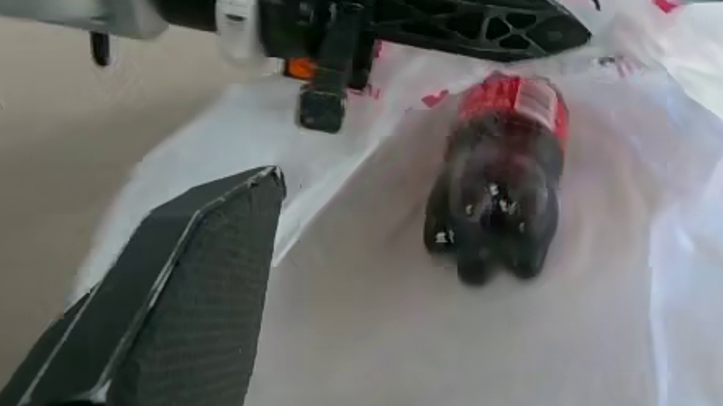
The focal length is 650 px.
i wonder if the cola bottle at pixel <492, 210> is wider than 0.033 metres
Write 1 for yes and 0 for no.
1

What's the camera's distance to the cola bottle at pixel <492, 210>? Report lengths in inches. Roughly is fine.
Approximately 10 inches.

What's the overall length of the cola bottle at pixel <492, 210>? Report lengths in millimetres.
Approximately 96 millimetres.

